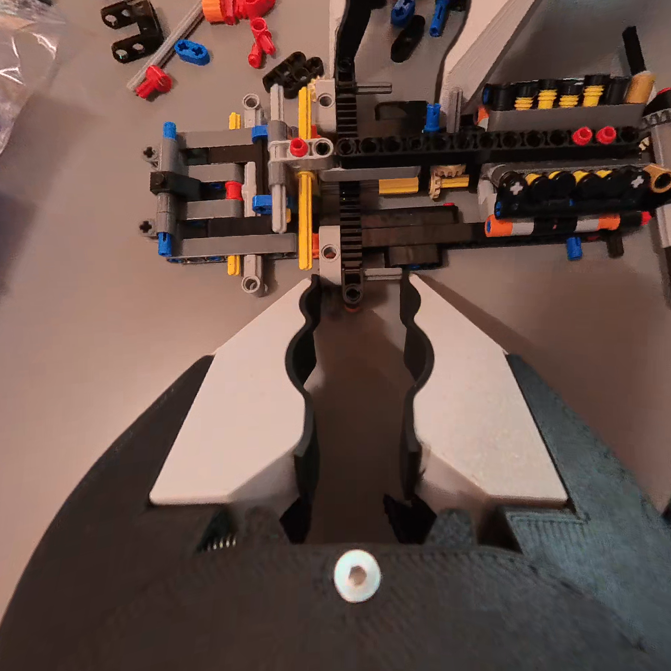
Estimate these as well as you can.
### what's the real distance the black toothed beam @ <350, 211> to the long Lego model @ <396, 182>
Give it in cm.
2.4 centimetres

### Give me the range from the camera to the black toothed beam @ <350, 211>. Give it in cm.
14.2 centimetres

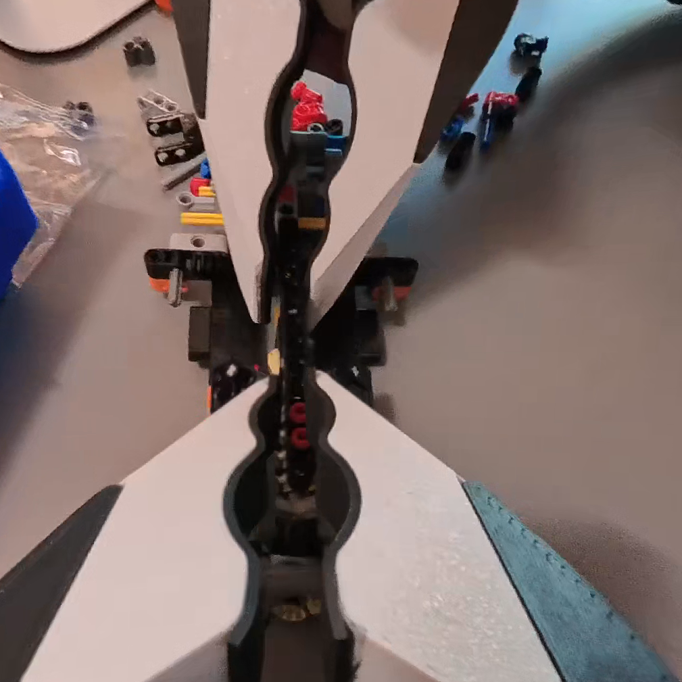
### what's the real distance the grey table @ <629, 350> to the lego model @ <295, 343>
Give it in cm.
13.9 centimetres

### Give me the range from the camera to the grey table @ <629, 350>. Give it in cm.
22.9 centimetres

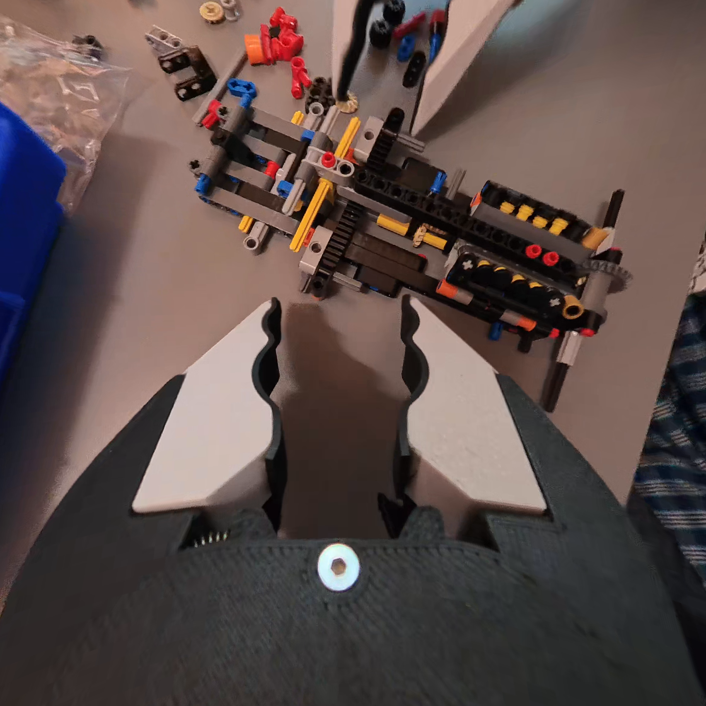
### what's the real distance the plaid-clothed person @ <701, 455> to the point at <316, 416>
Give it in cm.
26.8 centimetres

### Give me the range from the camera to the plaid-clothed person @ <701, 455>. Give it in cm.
24.0 centimetres

